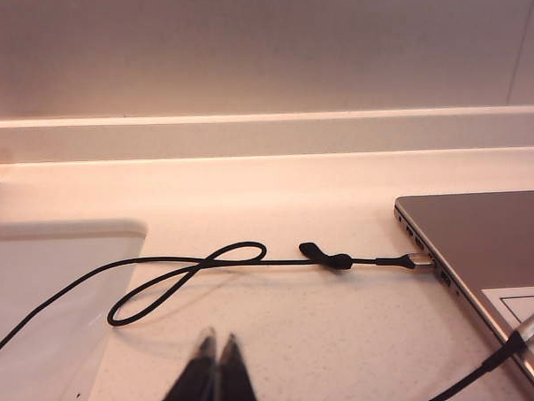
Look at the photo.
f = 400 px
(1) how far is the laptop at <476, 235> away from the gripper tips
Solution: approx 27.8 centimeters
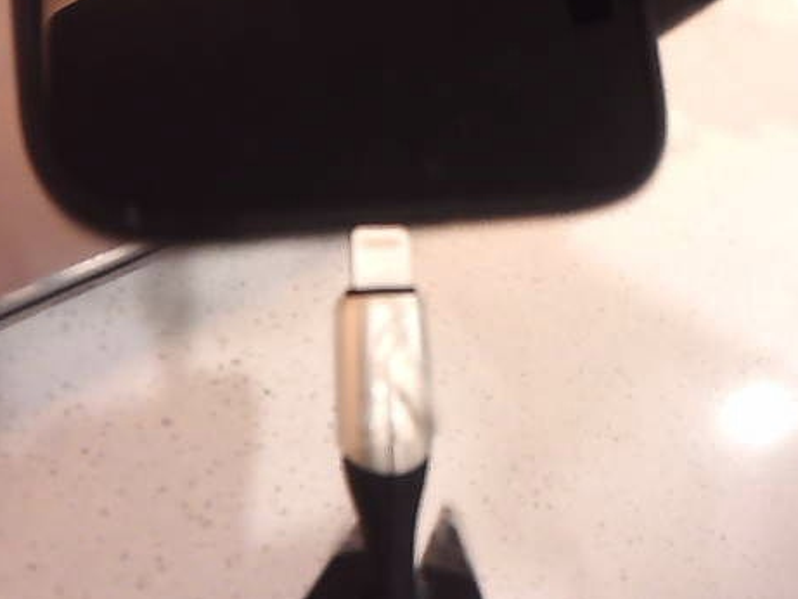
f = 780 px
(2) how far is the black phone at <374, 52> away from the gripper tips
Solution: approx 5.8 centimeters
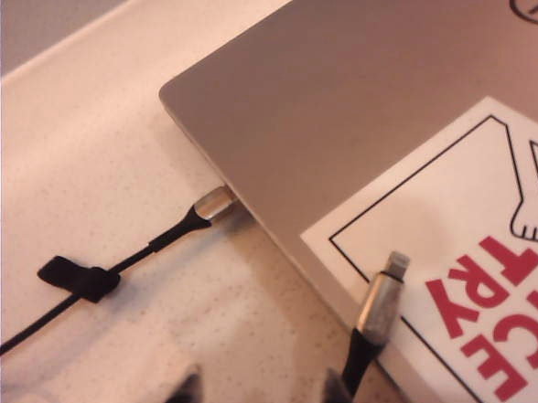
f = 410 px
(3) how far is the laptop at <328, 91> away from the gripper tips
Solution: approx 13.4 centimeters
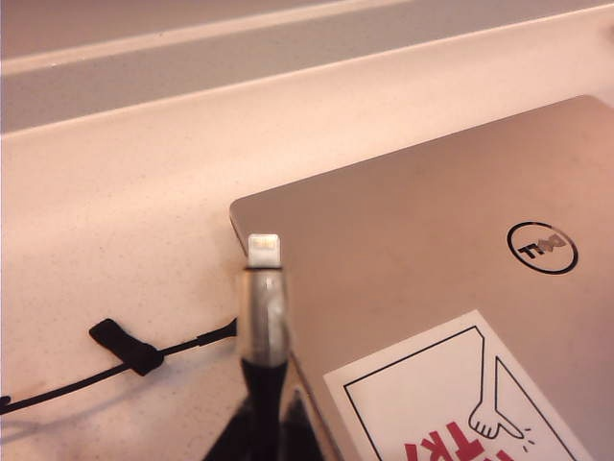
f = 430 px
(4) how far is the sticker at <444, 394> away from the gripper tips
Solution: approx 13.4 centimeters
